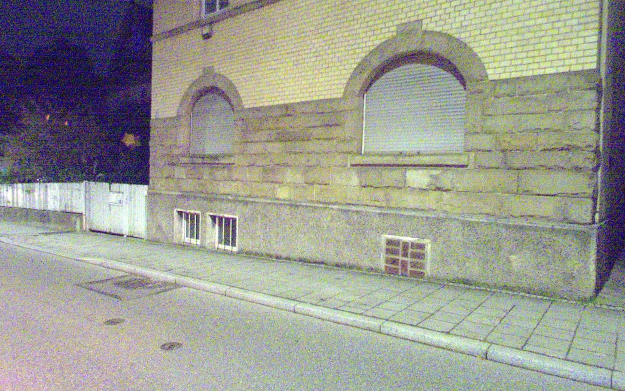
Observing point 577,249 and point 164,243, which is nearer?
point 577,249

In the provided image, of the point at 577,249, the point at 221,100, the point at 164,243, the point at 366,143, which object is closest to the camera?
the point at 577,249

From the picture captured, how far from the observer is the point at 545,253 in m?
5.48

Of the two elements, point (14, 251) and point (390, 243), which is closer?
point (390, 243)

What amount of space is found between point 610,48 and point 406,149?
2711mm

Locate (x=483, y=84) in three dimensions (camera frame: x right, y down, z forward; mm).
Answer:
(2259, -1437, 5892)

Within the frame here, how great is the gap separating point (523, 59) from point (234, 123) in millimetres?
5389

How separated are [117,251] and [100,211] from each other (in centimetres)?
361

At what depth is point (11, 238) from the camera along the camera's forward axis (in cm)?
1150

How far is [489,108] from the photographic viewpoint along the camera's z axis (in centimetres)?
586

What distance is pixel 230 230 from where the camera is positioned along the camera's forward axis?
31.8ft

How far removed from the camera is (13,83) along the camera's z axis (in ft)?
89.3

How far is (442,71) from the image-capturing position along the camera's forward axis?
6507 millimetres

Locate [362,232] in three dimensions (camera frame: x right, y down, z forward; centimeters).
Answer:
(78, 57, 696)

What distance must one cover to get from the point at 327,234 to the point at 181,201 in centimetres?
406

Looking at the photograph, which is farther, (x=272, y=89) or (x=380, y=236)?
(x=272, y=89)

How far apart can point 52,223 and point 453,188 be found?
43.7 feet

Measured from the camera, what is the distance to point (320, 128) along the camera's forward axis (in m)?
7.45

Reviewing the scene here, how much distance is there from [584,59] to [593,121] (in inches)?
28.2

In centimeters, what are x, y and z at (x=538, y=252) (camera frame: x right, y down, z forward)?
(274, 67, 553)

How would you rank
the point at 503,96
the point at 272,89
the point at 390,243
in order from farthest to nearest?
1. the point at 272,89
2. the point at 390,243
3. the point at 503,96

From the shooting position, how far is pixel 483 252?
5894 mm

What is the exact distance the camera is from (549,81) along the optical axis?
216 inches
